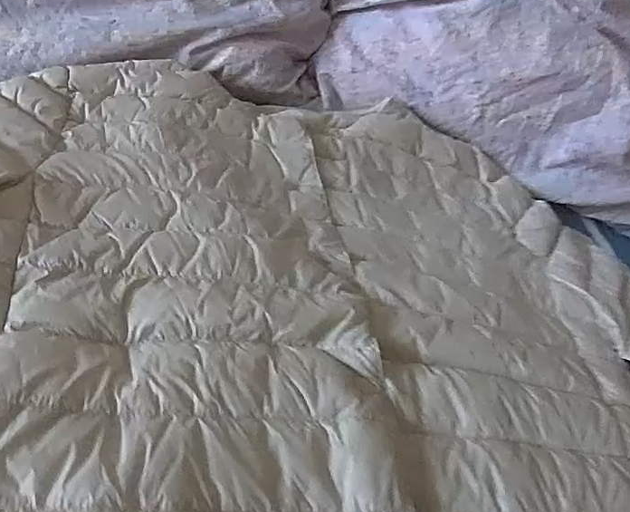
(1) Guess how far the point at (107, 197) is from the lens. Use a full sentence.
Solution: In camera coordinates, the point at (107, 197) has a depth of 34.7 centimeters.
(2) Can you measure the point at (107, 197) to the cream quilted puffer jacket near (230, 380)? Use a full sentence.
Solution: distance from the point at (107, 197) to the cream quilted puffer jacket near (230, 380) is roughly 16.4 centimeters
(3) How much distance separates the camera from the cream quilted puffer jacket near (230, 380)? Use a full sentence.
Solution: By my estimate, the cream quilted puffer jacket near (230, 380) is 25.7 centimeters from the camera.
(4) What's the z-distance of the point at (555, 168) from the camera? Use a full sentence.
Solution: Along the camera's viewing axis, the point at (555, 168) is 60.2 centimeters out.
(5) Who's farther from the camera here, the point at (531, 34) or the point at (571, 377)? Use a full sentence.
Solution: Of the pair the point at (531, 34) and the point at (571, 377), the one farther out is the point at (531, 34).
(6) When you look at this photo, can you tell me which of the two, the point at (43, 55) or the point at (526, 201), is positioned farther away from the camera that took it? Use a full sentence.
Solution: Out of the point at (43, 55) and the point at (526, 201), the one further from the camera is the point at (526, 201).
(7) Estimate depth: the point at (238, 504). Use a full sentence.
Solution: The point at (238, 504) has a depth from the camera of 21.4 centimeters.
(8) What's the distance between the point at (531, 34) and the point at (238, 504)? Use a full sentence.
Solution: The vector from the point at (531, 34) to the point at (238, 504) has a length of 54.1 centimeters.
